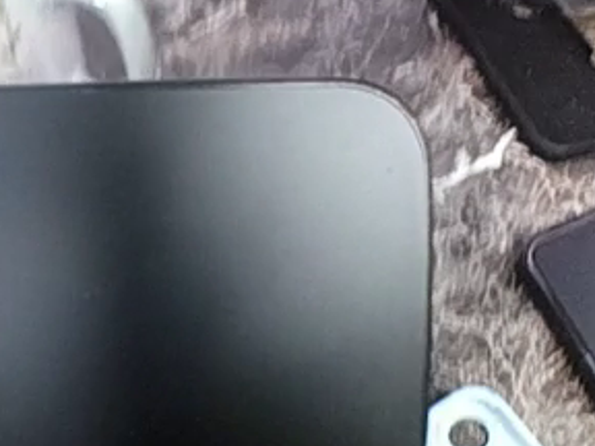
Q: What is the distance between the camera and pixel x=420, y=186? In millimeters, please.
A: roughly 92 mm
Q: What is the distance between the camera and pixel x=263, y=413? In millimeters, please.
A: roughly 89 mm
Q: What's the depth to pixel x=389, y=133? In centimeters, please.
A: roughly 9.1 cm
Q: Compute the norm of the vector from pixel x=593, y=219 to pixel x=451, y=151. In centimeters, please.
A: roughly 7.9 cm
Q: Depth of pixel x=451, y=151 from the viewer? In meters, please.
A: roughly 0.349 m
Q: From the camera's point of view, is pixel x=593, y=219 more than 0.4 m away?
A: no
